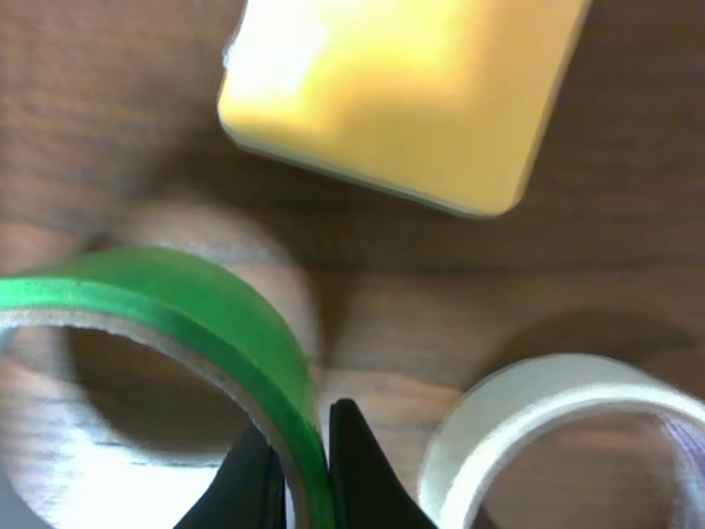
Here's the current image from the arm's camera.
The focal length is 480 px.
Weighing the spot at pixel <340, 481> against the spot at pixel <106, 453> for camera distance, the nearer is the spot at pixel <340, 481>.
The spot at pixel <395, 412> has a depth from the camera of 5.8 inches.
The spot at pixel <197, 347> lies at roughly 2.6 inches from the camera.
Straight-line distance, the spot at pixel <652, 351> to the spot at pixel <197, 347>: 5.6 inches.
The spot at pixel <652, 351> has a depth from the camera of 6.0 inches.
